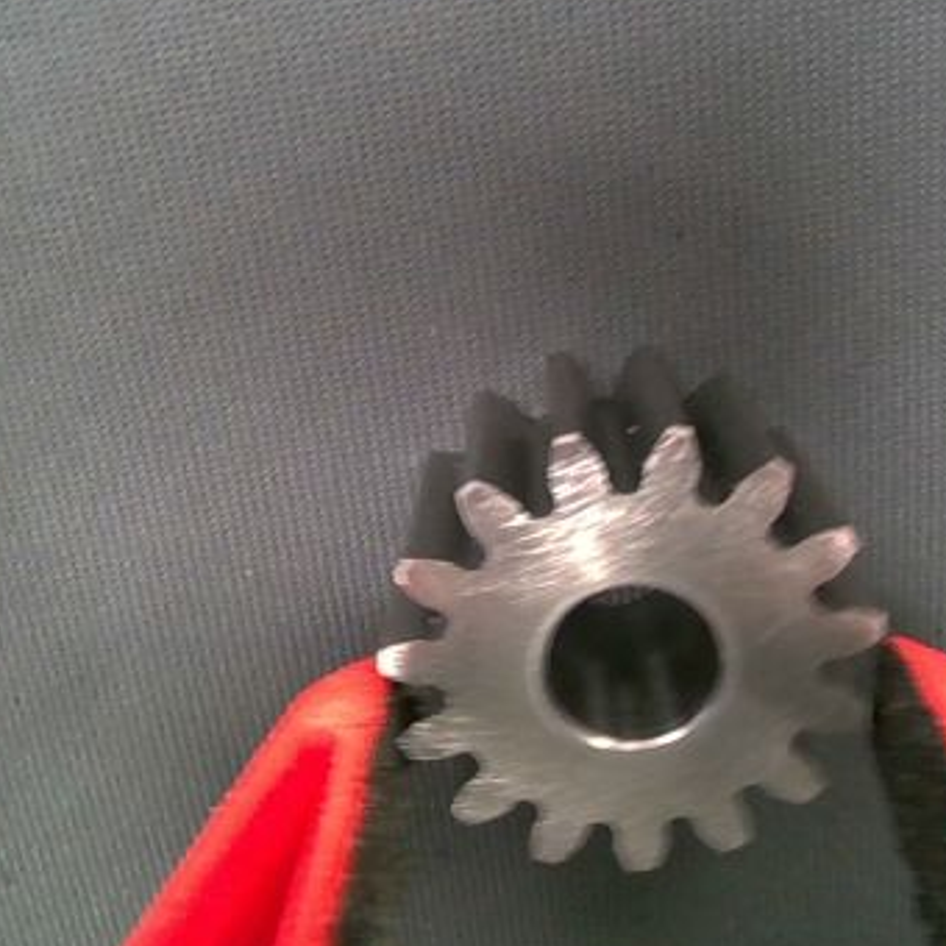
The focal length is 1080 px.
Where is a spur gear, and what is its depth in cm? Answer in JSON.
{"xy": [638, 646], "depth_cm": 9.4}
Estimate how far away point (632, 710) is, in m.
0.090
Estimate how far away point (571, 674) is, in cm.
9.2
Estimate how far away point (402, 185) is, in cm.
9.8
